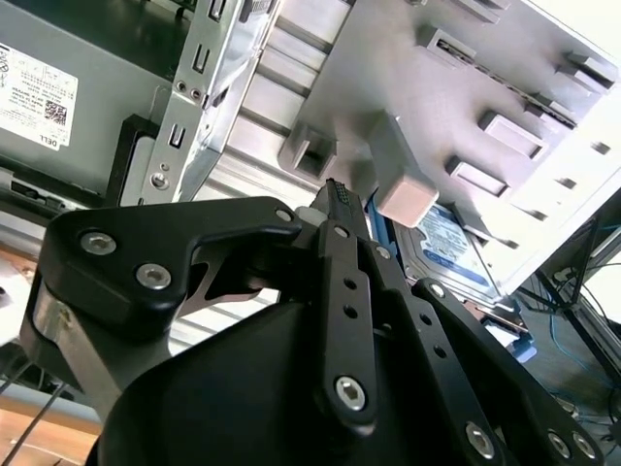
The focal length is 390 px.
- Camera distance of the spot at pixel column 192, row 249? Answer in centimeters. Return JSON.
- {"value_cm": 8.5}
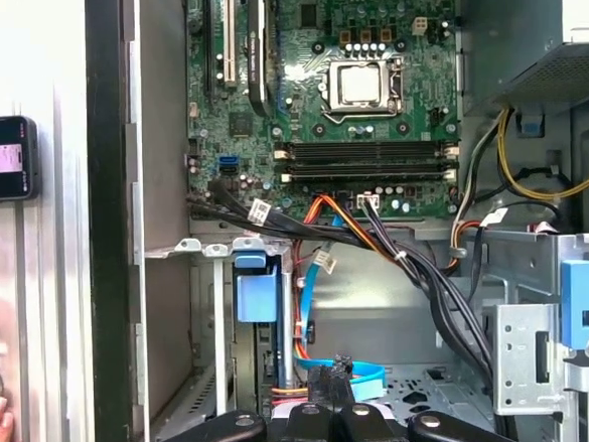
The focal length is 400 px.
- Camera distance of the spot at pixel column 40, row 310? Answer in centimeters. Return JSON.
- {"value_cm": 39.4}
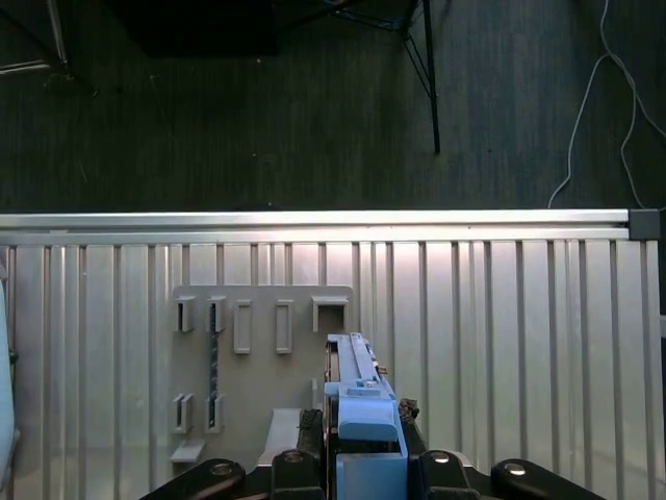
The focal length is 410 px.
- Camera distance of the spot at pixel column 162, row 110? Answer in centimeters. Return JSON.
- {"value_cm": 128.7}
